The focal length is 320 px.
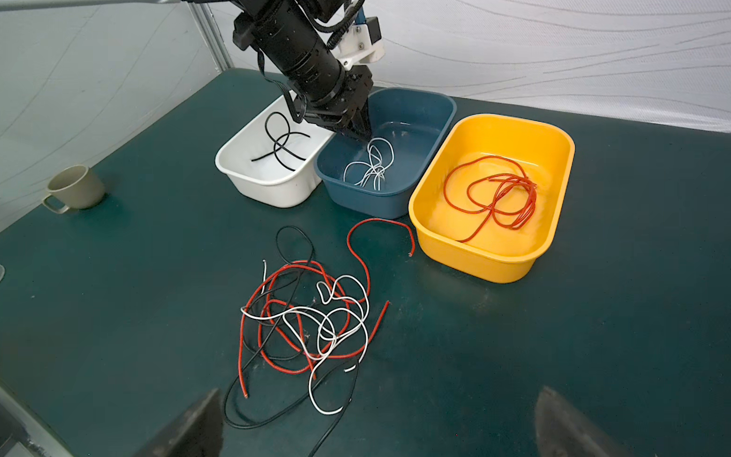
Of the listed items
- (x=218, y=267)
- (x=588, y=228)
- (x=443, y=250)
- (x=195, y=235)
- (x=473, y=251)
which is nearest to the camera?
(x=473, y=251)

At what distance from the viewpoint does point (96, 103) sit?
68.6 cm

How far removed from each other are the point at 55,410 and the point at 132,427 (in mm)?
104

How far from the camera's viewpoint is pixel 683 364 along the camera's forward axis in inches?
11.41

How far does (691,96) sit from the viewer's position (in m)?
0.478

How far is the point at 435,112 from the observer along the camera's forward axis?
21.64 inches

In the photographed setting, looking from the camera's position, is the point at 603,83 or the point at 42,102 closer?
the point at 603,83

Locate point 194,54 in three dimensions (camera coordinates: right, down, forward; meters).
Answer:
(-0.444, -0.426, 0.841)

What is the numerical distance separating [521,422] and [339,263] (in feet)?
0.852

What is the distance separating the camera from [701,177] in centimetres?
42.0

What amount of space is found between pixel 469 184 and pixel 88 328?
1.819ft

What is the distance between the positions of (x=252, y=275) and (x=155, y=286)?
0.462ft

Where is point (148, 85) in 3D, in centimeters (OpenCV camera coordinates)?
(-50.9, -31.5, 76.5)

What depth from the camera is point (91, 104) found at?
0.679 metres

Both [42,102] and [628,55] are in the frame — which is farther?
[42,102]

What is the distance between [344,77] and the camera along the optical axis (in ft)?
1.215

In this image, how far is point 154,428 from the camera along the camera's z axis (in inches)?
13.26

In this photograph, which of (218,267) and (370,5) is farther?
(370,5)

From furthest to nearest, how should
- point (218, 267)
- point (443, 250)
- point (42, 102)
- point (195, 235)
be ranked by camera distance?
1. point (42, 102)
2. point (195, 235)
3. point (218, 267)
4. point (443, 250)

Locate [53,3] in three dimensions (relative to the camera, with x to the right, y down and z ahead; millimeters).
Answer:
(-216, -146, 228)

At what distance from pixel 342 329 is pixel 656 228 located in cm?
40.9

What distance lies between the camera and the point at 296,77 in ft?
1.123

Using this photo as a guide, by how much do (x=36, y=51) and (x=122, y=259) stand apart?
0.418m
